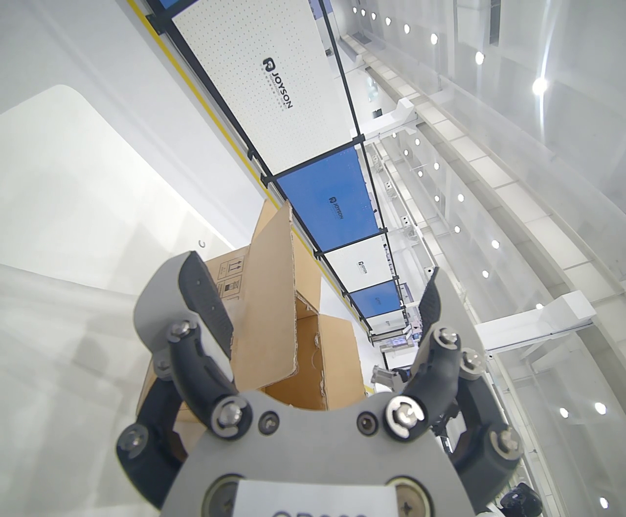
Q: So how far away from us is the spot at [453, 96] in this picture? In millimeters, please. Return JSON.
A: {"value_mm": 5991}
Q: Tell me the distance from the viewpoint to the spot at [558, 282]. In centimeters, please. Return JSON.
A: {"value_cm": 464.5}
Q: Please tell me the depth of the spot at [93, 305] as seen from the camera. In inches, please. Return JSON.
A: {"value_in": 11.4}
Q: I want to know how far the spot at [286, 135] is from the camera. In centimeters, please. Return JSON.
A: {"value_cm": 235.6}
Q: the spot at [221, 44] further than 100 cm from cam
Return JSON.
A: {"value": true}
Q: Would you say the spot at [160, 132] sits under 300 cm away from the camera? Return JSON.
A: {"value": true}
